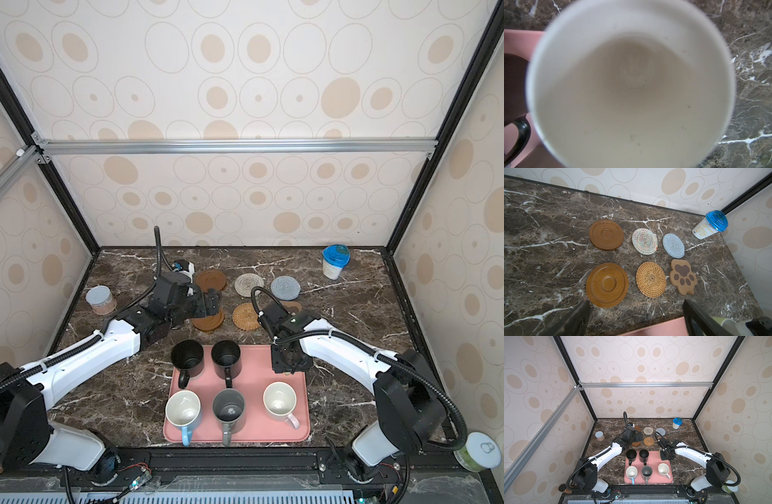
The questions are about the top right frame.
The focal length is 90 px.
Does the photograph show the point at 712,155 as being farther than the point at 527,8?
Yes

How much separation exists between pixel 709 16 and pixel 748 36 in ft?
0.22

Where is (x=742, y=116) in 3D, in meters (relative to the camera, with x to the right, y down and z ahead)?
(0.192, 0.056, 0.173)

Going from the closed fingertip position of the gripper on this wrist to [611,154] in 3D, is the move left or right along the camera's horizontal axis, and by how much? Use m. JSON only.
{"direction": "left", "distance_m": 0.017}

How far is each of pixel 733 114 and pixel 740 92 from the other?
4.2cm

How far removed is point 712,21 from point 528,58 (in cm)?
25.3

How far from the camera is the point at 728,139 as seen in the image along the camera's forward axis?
0.19 metres

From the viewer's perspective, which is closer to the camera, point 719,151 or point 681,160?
point 681,160

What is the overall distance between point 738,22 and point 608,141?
20.5 centimetres

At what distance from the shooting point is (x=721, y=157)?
0.20 meters

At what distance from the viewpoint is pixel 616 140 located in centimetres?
7.1

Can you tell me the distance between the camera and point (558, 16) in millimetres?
117

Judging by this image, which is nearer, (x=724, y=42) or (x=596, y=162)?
(x=596, y=162)

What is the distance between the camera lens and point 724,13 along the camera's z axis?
0.12m

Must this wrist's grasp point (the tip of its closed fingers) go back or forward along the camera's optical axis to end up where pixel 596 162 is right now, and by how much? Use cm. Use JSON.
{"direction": "back", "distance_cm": 3.6}

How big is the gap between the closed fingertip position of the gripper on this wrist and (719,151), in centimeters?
21.9

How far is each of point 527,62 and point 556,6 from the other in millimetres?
81

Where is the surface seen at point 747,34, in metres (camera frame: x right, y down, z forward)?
(0.154, -0.065, 0.132)

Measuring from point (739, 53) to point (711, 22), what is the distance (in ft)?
0.21

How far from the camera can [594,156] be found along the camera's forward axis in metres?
0.06

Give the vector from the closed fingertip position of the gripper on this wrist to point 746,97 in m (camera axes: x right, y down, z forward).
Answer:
(0.188, -0.028, 0.067)

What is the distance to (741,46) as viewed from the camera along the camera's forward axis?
13.6 cm

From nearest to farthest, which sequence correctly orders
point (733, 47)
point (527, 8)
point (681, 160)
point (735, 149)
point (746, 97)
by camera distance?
point (681, 160), point (527, 8), point (733, 47), point (746, 97), point (735, 149)

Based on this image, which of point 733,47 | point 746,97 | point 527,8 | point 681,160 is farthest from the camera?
point 746,97

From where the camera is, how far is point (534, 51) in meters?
0.12

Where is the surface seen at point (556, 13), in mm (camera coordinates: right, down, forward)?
(-101, -80, 116)

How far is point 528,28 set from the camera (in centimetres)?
12.0
